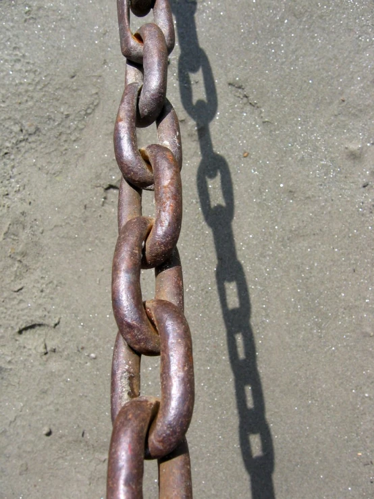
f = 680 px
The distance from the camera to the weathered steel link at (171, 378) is 273 millimetres.
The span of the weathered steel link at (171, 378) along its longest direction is 60 millimetres.
